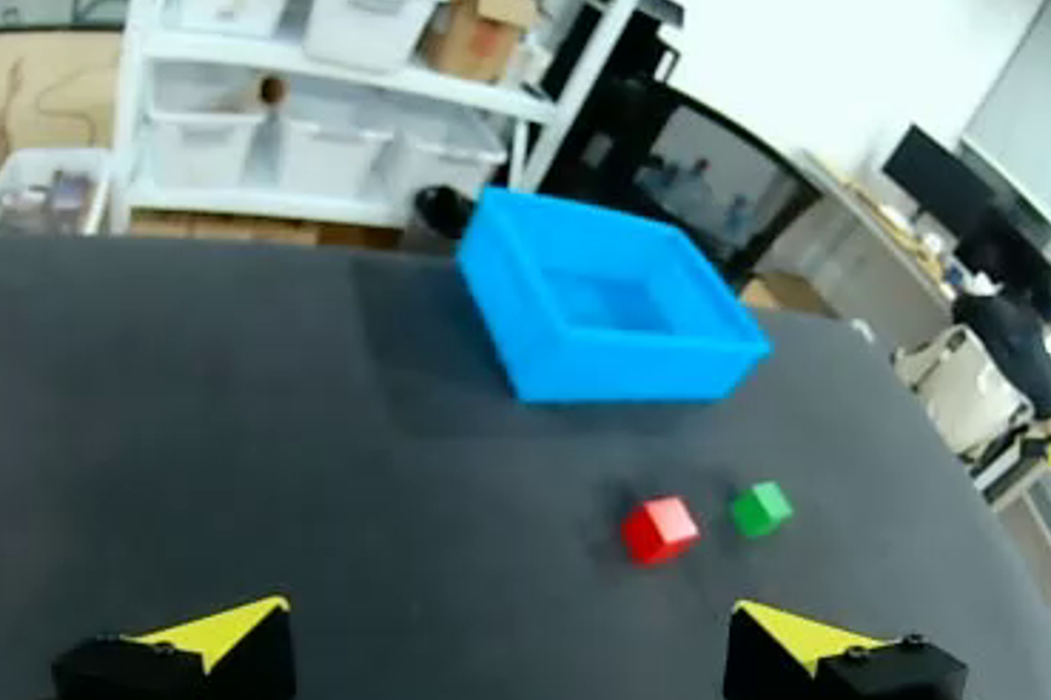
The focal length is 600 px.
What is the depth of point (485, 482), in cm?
34.7
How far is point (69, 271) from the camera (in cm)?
30.2
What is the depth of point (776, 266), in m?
3.087
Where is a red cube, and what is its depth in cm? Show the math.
Position in the image: (656, 525)
Endpoints: (627, 545), (690, 513)
Apparent size = √((690 − 627)² + (545 − 513)²) = 71 px
Real size ≈ 4.4 cm
Depth = focal length × real size ÷ apparent size = 600 × 4.4 ÷ 71 = 37.2 cm
